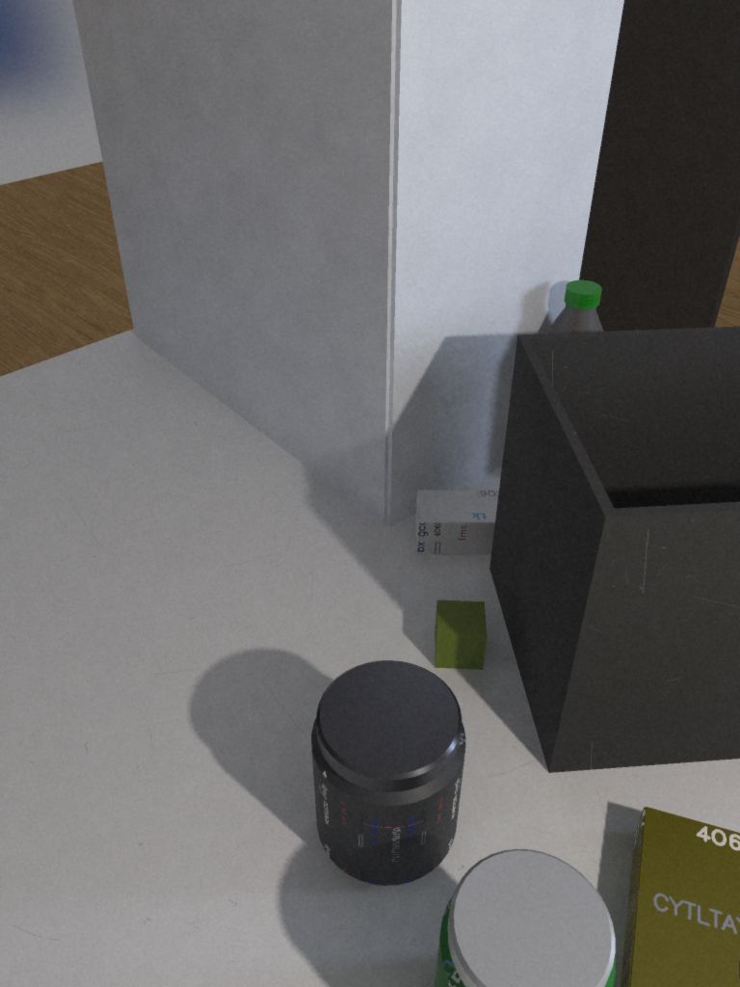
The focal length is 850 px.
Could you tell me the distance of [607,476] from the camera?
661 mm

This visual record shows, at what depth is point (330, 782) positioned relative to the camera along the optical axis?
45.7 centimetres

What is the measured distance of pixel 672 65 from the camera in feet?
7.244

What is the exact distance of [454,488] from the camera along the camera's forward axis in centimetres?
80.2

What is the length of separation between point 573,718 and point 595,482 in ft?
0.544

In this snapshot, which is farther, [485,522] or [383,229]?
[485,522]

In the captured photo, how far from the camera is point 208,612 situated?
2.228 feet

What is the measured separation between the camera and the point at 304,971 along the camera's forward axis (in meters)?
0.464

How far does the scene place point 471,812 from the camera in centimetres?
54.0

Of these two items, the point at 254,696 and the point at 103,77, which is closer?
the point at 254,696

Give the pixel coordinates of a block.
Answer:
(460, 634)

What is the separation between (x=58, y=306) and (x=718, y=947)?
327.7 cm

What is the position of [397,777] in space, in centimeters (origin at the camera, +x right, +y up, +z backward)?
(1.4, -14.7, -43.7)

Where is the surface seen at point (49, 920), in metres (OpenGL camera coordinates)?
(-0.184, -0.245, -0.486)

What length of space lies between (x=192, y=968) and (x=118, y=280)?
332.2cm

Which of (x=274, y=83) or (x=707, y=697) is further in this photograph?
(x=274, y=83)

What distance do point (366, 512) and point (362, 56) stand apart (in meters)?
0.379

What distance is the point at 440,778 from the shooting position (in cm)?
45.5
